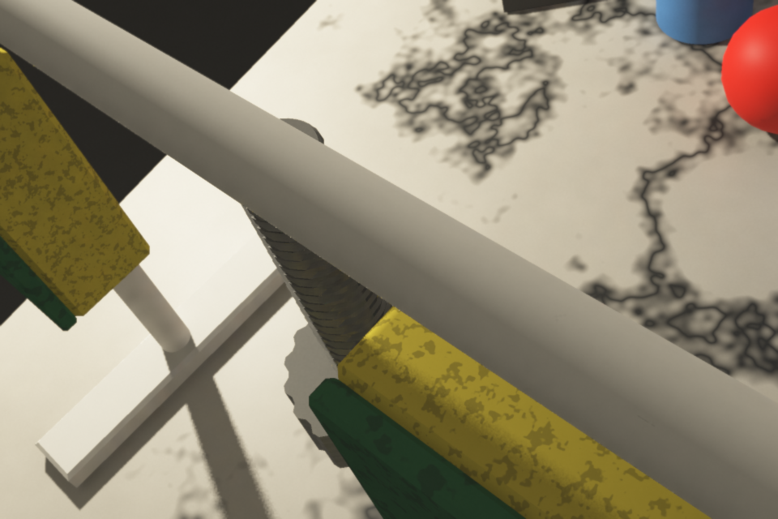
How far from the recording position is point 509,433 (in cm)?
13.9

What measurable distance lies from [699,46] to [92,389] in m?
0.36

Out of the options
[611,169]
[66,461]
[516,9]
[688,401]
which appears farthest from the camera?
[516,9]

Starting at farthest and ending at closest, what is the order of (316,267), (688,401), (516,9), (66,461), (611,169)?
(516,9)
(611,169)
(66,461)
(316,267)
(688,401)

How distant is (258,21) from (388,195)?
1614 millimetres

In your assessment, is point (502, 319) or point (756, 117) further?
point (756, 117)

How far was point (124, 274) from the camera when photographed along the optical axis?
0.32 m

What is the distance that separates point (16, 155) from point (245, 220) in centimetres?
24.8

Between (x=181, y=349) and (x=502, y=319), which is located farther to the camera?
(x=181, y=349)

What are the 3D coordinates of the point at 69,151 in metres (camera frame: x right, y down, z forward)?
(-0.094, -0.032, 0.278)

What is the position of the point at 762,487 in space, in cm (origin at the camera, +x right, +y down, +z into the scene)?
(4.1, 2.5, 10.2)

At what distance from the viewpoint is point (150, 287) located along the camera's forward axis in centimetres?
42.3

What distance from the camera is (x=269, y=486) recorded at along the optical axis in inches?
16.38

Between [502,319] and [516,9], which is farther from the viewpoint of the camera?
[516,9]

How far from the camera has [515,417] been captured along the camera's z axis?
140 mm

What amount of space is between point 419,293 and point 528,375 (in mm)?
20

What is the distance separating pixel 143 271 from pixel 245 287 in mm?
64

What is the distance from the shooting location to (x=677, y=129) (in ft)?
1.57

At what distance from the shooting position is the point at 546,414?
0.14 metres

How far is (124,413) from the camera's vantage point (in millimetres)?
442

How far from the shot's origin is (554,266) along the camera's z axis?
1.471ft

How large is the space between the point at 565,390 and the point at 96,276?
8.82 inches

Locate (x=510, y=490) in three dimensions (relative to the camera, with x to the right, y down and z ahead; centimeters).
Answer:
(1.7, 3.3, 13.4)
